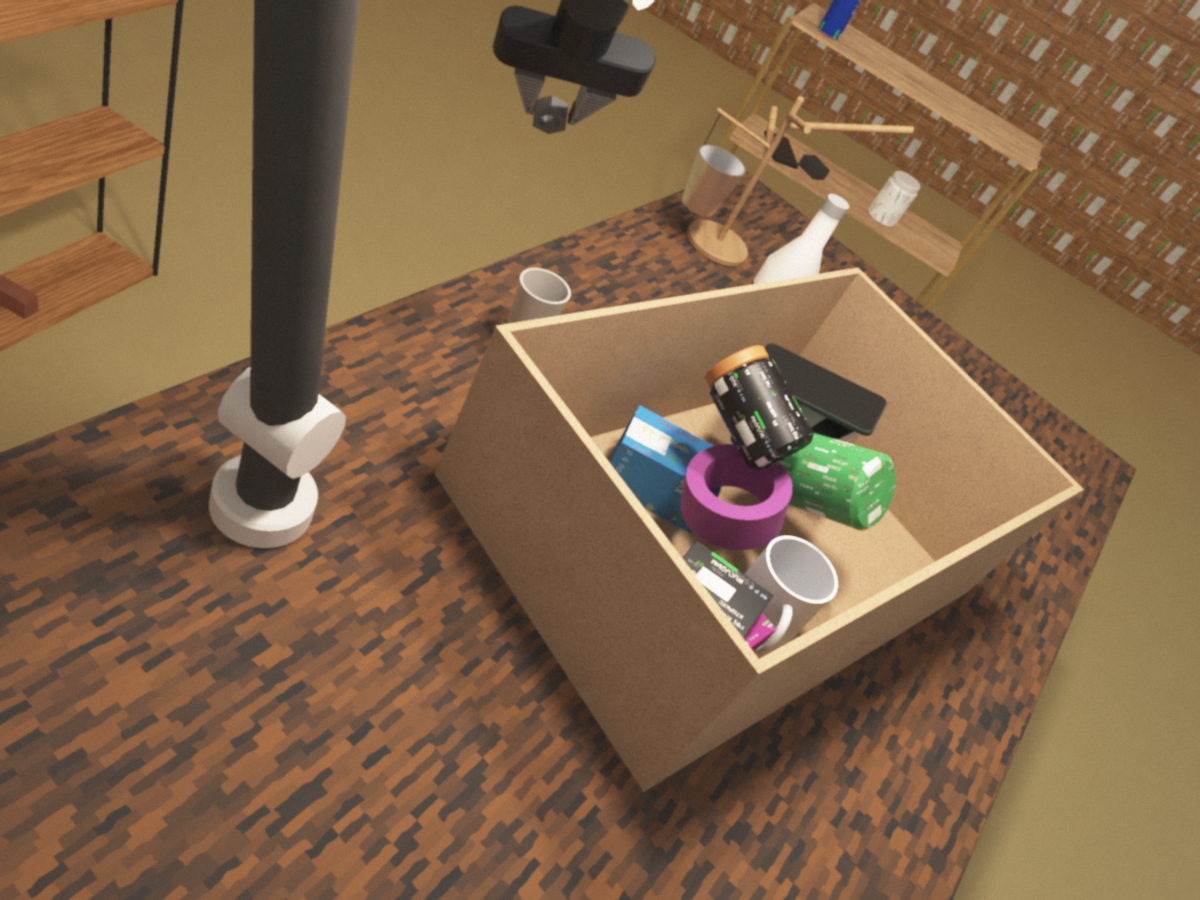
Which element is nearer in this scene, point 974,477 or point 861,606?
point 861,606

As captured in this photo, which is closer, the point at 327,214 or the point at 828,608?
the point at 327,214

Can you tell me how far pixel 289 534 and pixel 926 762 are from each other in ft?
2.344

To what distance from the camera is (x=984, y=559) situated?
42.42 inches

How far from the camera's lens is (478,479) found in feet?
3.237

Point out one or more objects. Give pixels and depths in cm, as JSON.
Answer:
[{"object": "box", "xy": [657, 463], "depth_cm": 108.9}, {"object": "cup", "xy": [711, 180], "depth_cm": 148.5}]

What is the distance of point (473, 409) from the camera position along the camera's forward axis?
3.168ft

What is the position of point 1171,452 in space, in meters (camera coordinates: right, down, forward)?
(2.032, 0.009, 3.408)

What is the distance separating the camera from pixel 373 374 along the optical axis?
43.96 inches

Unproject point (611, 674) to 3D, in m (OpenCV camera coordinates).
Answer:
(0.011, 0.208, 0.888)

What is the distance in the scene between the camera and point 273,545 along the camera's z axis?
90.4 centimetres

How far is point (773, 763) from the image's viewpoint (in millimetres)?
967

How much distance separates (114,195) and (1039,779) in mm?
2445

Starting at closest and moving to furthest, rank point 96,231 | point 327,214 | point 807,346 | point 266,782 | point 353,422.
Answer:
1. point 327,214
2. point 266,782
3. point 353,422
4. point 807,346
5. point 96,231

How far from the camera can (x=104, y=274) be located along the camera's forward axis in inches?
78.63

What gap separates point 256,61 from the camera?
0.550 m

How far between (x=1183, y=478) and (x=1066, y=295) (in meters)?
1.026

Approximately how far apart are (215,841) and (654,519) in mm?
582
